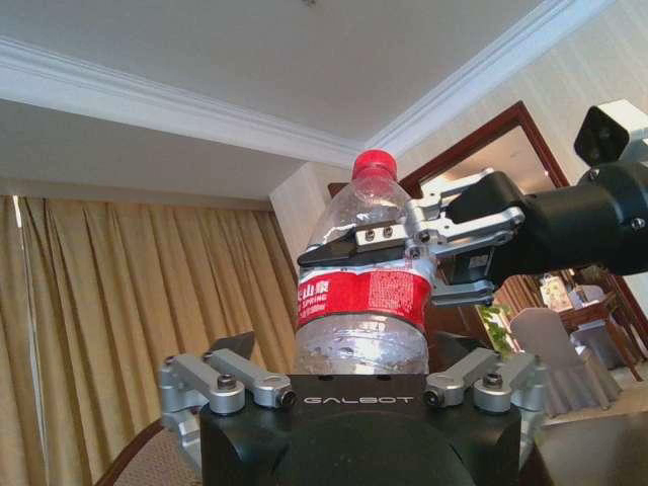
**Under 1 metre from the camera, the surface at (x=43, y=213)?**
no

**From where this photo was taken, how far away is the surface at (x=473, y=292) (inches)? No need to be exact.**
9 inches

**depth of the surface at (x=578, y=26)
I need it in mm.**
2135 millimetres

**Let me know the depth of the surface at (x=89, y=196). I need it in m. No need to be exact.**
2.25 metres

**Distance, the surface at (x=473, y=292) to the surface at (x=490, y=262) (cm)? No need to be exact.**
2 centimetres

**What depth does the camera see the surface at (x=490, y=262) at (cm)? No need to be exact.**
22 centimetres

